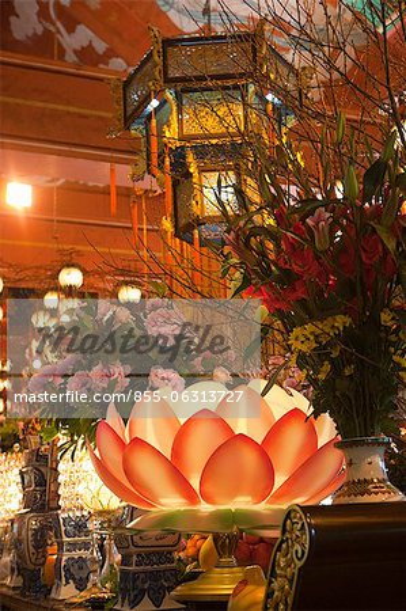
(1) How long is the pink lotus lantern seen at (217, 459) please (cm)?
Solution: approx. 46.6 cm
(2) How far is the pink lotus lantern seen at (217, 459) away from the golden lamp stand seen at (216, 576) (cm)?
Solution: approx. 37.8 cm
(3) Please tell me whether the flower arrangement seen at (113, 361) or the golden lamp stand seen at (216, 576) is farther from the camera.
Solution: the flower arrangement
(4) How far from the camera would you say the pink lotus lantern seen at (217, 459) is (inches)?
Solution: approx. 109.8 in
